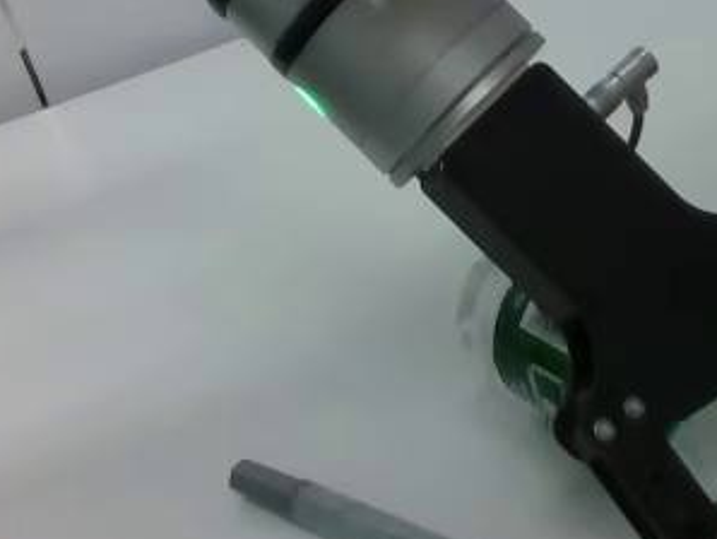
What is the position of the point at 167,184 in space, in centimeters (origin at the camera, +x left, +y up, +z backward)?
(9.7, 4.4, -76.2)

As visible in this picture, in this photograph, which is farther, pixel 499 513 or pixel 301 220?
pixel 301 220

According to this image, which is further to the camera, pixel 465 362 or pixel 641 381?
pixel 465 362

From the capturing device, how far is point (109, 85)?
908 mm

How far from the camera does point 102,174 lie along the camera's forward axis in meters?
0.791

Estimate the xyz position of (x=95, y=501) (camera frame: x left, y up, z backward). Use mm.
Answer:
(92, -82, -541)

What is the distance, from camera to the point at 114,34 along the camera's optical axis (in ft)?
2.980

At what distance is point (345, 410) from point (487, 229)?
19.7cm

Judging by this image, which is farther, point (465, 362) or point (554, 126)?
point (465, 362)

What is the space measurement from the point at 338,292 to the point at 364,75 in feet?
0.876

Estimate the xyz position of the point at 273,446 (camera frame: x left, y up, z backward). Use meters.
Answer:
(0.030, -0.064, -0.542)

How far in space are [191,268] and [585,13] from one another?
0.295 metres

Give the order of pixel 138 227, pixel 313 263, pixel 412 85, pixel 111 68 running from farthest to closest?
pixel 111 68, pixel 138 227, pixel 313 263, pixel 412 85

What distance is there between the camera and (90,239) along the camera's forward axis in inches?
28.64

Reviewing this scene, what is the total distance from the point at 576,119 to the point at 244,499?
0.712ft

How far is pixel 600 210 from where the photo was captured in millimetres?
363

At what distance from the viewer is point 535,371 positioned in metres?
0.471

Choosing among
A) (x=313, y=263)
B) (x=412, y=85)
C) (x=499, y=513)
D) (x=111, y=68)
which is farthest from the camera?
(x=111, y=68)

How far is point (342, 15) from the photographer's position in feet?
1.183

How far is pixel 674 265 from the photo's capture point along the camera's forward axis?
0.364 meters

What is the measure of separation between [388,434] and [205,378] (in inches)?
3.81

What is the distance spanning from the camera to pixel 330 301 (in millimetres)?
618

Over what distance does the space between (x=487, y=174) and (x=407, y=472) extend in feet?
0.568
